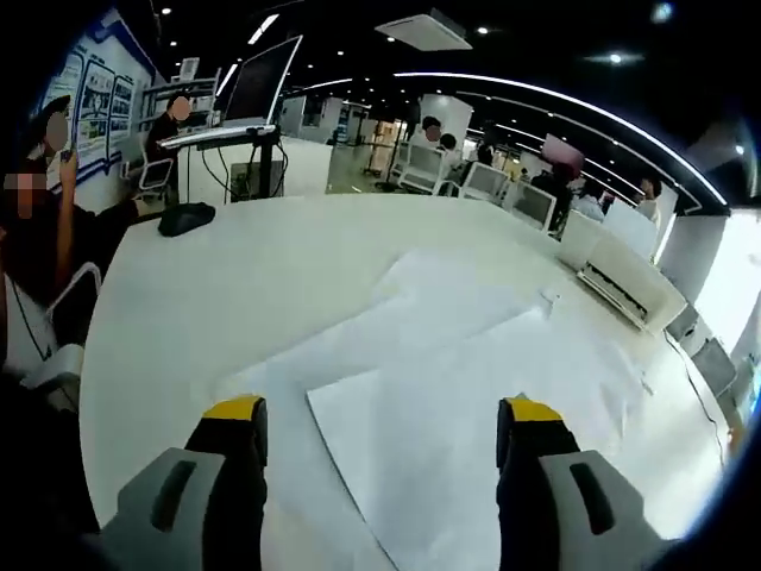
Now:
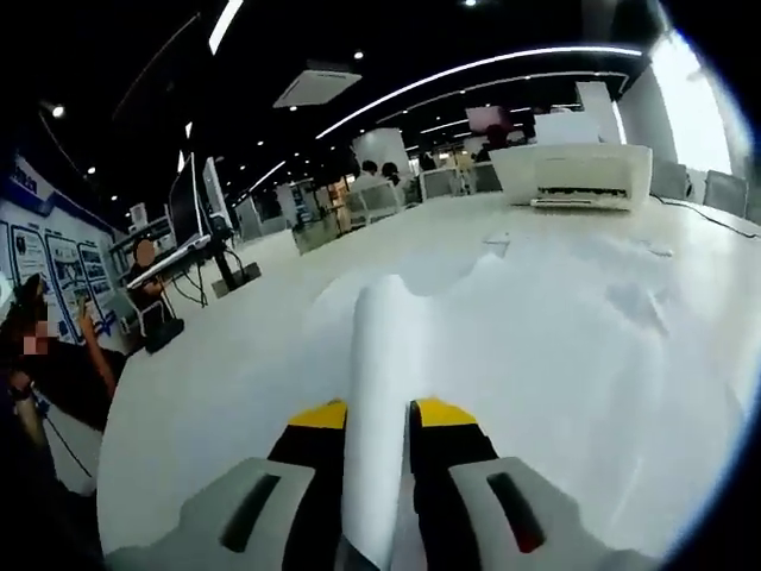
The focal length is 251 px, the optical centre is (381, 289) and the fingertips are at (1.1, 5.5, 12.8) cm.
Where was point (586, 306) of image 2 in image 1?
[585, 390]
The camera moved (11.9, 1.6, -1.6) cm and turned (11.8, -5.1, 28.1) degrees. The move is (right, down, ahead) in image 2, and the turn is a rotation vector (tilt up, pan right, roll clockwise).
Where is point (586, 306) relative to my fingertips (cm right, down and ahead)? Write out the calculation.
Match in image 1: (585, 390)
Lens distortion: too large to triangulate
Estimated depth ≈ 14.5 cm
Right of the camera ≈ 15.8 cm
Down from the camera ≈ 1.3 cm
From the fingertips = (right, down, depth) − fingertips = (15.8, 1.3, 14.5) − (1.1, 5.5, 12.8) = (14.7, -4.2, 1.7) cm
Between the fingers? no
